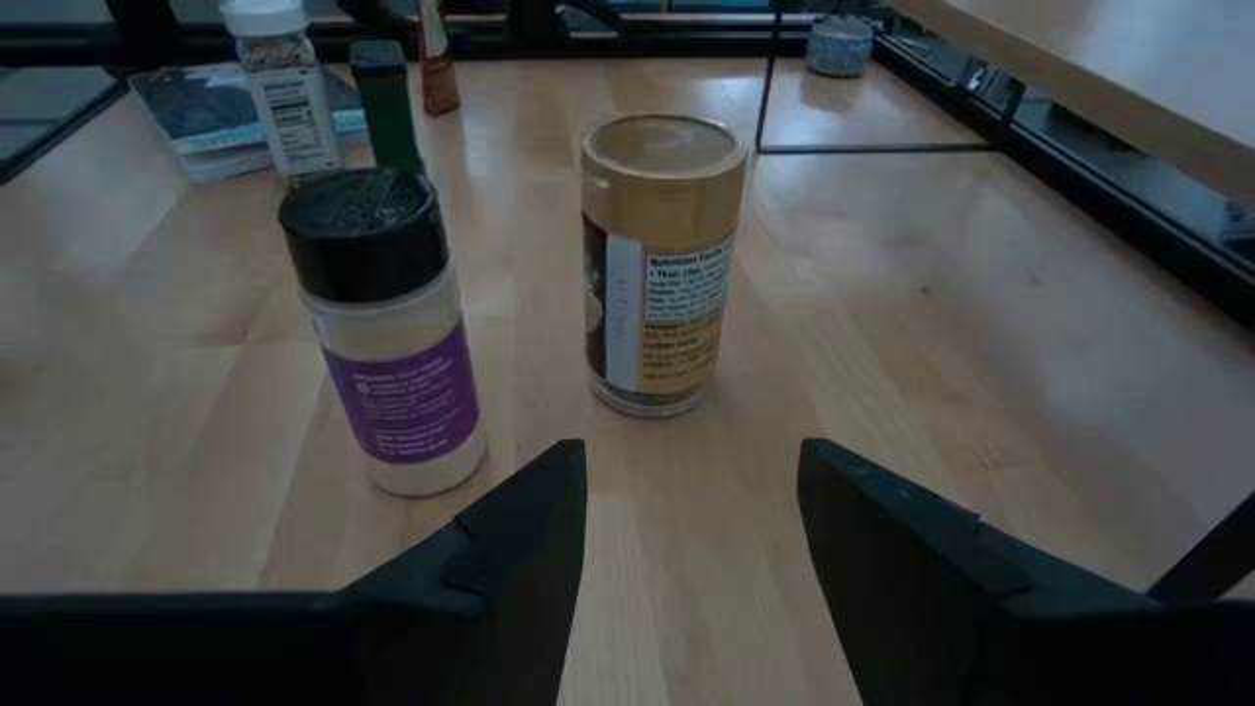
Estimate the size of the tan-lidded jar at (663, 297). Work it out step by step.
True size ≈ 12.0 cm
Endpoints: (663, 114), (663, 414)
Size in pixels = 414 − 114 = 300 px
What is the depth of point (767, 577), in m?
0.221
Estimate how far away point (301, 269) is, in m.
0.181
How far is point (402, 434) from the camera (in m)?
0.216
